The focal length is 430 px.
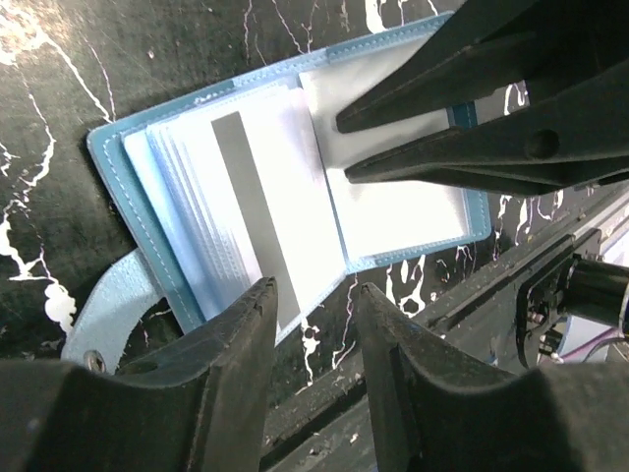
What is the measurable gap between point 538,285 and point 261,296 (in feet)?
1.177

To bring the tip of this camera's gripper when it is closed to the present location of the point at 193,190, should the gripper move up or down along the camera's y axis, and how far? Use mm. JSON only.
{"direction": "up", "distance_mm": 34}

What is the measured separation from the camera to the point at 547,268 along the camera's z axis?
0.412 m

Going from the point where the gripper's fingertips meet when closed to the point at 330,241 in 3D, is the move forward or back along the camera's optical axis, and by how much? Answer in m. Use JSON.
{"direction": "forward", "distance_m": 0.043}

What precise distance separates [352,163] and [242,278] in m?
0.069

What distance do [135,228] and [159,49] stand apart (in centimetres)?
6.1

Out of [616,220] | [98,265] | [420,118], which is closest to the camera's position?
[98,265]

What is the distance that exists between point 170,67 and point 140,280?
0.074m

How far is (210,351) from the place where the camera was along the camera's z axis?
0.085 meters

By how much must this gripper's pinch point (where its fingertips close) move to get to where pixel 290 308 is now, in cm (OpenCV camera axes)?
(-1.1, 1.1, 2.9)

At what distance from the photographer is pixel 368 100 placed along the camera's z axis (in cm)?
16.0

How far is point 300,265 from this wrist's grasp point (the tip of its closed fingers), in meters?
0.030

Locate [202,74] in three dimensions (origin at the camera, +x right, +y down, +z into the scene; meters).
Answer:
(-0.040, -0.058, 0.155)

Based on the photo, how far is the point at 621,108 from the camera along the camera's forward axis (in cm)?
9.3

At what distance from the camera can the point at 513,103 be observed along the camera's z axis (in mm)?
312

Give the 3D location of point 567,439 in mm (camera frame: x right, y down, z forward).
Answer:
(18, 15, 30)

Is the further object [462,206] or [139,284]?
[462,206]

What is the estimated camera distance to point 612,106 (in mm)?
95

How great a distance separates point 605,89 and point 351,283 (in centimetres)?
15.3

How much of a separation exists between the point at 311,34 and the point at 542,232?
1.035 feet

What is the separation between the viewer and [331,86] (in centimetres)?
17.2

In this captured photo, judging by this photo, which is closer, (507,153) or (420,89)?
(507,153)

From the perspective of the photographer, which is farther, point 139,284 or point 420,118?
point 420,118

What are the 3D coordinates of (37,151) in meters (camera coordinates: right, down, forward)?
(-0.082, -0.025, 0.126)

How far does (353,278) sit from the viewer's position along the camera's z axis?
22.9 centimetres

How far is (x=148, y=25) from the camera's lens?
0.458 feet

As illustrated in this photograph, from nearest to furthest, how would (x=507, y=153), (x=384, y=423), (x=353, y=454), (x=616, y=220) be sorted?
(x=384, y=423) → (x=507, y=153) → (x=353, y=454) → (x=616, y=220)
